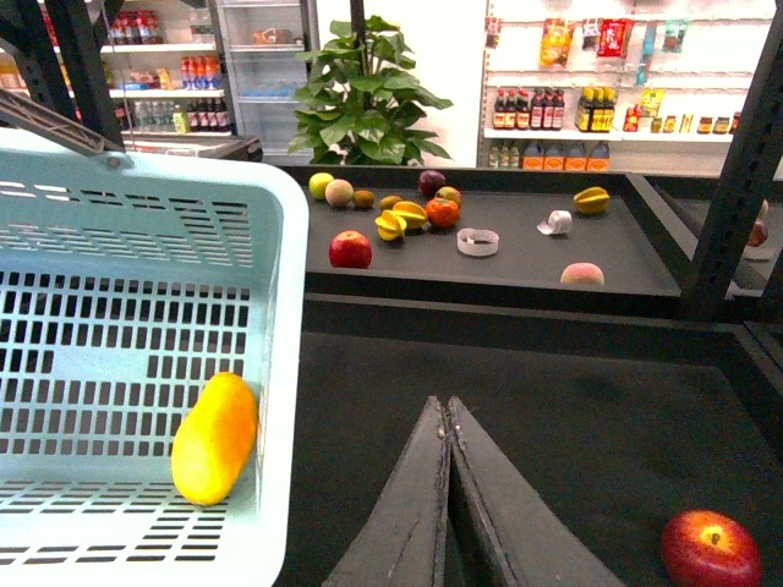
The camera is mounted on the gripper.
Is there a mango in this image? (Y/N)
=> Y
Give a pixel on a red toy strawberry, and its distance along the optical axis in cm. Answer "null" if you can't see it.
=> null
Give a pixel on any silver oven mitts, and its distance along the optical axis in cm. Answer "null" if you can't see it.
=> null
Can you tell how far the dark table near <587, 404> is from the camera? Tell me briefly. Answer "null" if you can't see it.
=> The camera is 70.7 cm from the dark table near <587, 404>.
